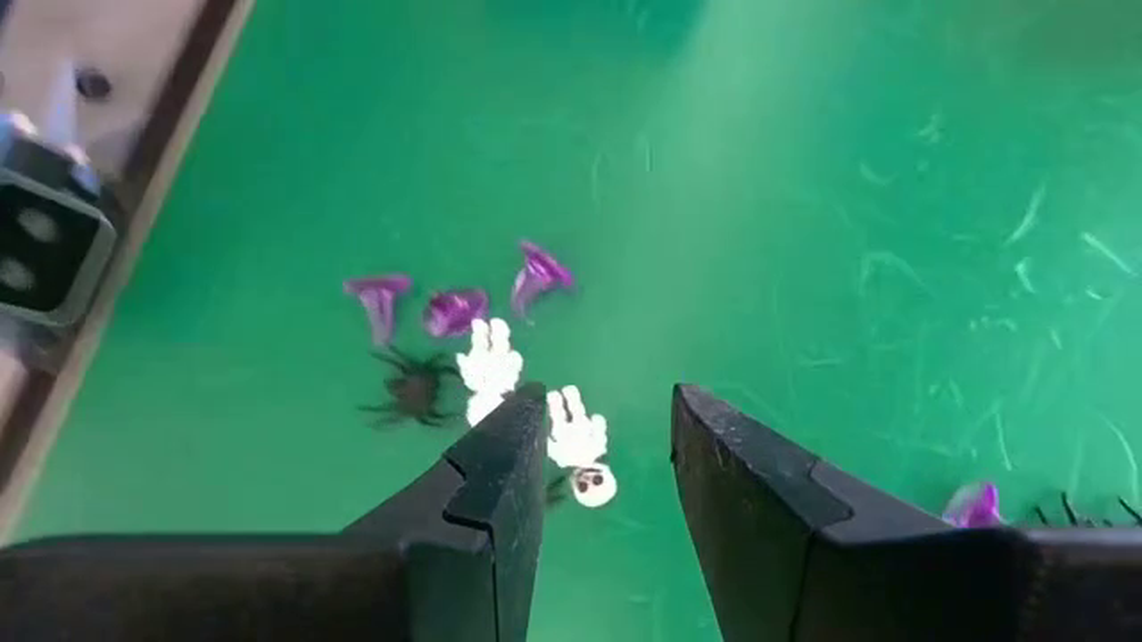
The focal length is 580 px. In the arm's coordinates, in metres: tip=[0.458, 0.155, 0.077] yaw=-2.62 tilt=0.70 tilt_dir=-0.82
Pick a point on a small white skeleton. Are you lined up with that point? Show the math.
Small white skeleton: at (575, 439)
Where the gripper would land if it went straight down: (645, 451)
Gap right in the image ≈ -0.021 m
Gap up in the image ≈ 0.004 m
Image right, in the arm's axes = (cos(yaw), sin(yaw)) = (cos(-2.62), sin(-2.62)) = (-0.867, -0.498)
Image up, in the arm's axes = (-sin(yaw), cos(yaw)) = (0.498, -0.867)
Move = gap right × image right + gap up × image up = -0.021 × (-0.867, -0.498) + 0.004 × (0.498, -0.867) = (0.020, 0.007) m
New position = tip + move = (0.458, 0.155) + (0.020, 0.007) = (0.478, 0.162) m
Length of the move = √(0.020² + 0.007²) = 0.021 m
Lined up (within 0.02 m)? 0.021 ≥ 0.02, so no
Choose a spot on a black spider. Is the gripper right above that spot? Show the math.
Black spider: at (414, 382)
Where the gripper would land if it went straight down: (645, 451)
Gap right in the image ≈ -0.073 m
Gap up in the image ≈ 0.023 m
Image right, in the arm's axes = (cos(yaw), sin(yaw)) = (cos(-2.62), sin(-2.62)) = (-0.867, -0.498)
Image up, in the arm's axes = (-sin(yaw), cos(yaw)) = (0.498, -0.867)
Move = gap right × image right + gap up × image up = -0.073 × (-0.867, -0.498) + 0.023 × (0.498, -0.867) = (0.075, 0.016) m
New position = tip + move = (0.458, 0.155) + (0.075, 0.016) = (0.533, 0.171) m
Length of the move = √(0.075² + 0.016²) = 0.077 m
Lined up (within 0.02 m)? 0.077 ≥ 0.02, so no
